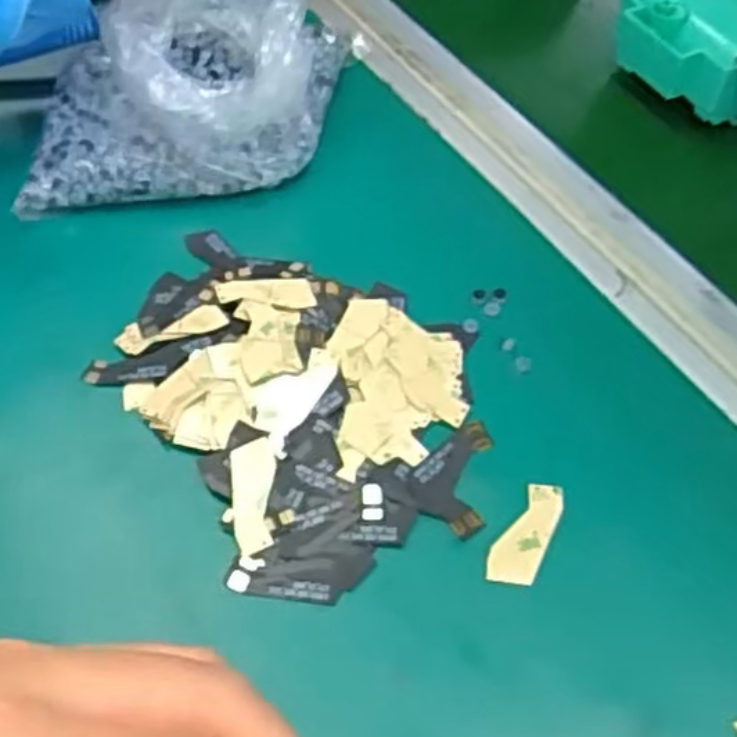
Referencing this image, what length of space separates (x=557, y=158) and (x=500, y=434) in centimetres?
14.0

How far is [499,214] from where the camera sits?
38.7 cm

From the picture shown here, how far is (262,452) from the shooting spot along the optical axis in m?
0.314

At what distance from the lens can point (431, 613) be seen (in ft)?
0.965

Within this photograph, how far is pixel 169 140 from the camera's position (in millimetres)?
381

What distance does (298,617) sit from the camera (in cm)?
29.1

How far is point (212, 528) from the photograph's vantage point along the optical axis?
30.3 centimetres

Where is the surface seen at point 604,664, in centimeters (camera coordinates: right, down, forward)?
(6.4, 8.3, 28.8)

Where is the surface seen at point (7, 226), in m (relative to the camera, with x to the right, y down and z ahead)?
(-0.154, -0.061, 0.385)

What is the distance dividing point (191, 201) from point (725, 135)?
23.0 centimetres

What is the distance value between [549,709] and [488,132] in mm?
239

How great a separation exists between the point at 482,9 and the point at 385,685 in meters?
0.390

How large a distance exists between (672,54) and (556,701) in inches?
10.33

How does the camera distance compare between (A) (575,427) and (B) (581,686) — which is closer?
(B) (581,686)

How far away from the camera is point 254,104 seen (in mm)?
361

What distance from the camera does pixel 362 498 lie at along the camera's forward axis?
0.312m

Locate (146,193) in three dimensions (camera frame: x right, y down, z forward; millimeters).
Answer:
(-93, -73, 382)

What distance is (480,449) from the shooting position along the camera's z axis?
32.5 cm

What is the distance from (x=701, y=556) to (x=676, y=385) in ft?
0.202
